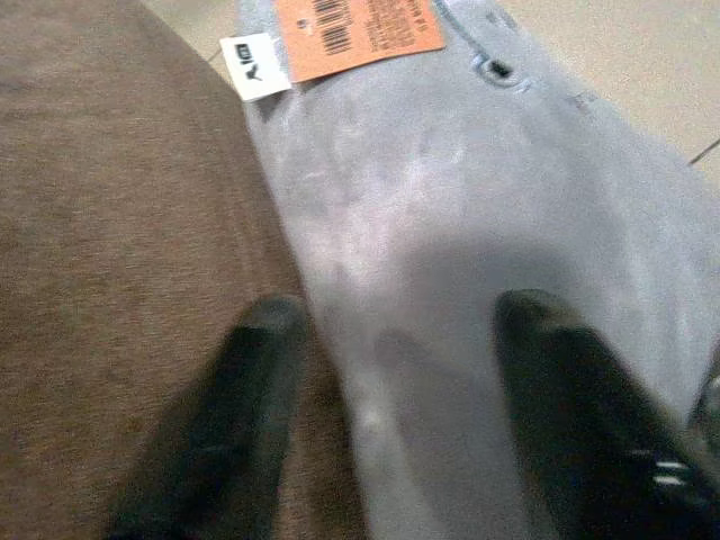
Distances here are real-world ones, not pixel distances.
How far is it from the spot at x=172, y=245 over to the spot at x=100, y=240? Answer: The spot at x=100, y=240 lies at a distance from the spot at x=172, y=245 of about 2.0cm.
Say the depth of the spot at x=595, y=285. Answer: Seen from the camera, the spot at x=595, y=285 lies at a depth of 12.2cm.
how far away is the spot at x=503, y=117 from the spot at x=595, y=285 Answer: Measured in 3D, the distance from the spot at x=595, y=285 to the spot at x=503, y=117 is 5.5cm.
